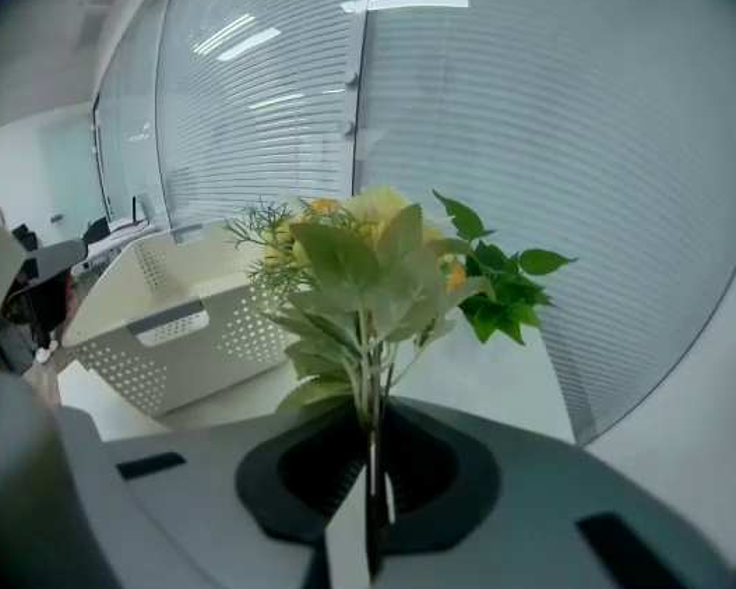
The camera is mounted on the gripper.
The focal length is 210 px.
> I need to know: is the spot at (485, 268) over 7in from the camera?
Yes.
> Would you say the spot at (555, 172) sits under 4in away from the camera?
No.
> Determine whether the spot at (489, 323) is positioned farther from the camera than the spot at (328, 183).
No.
